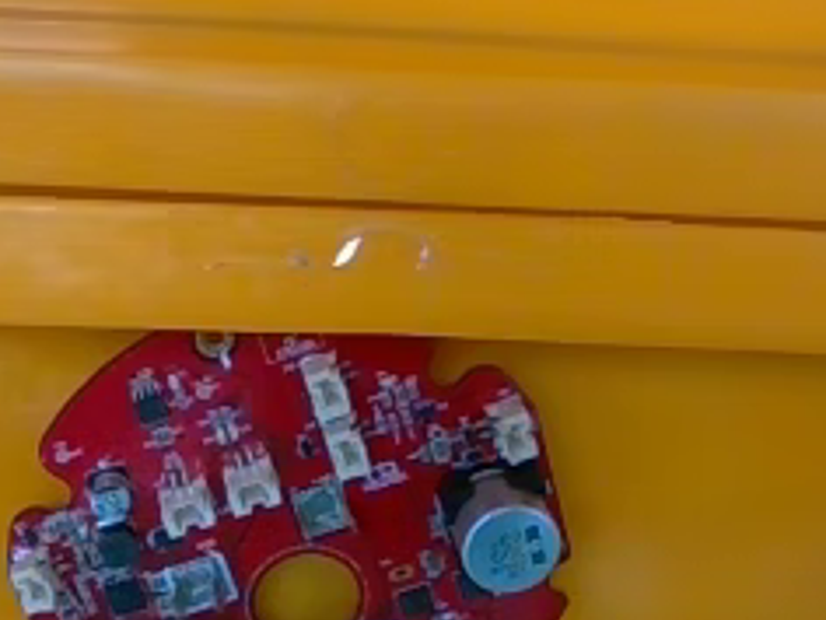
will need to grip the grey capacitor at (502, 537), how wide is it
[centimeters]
Best guess: 1.7 cm.
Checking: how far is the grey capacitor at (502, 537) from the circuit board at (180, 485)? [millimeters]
Just about 53 mm.
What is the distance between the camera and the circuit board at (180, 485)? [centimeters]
The depth is 22.4 cm.
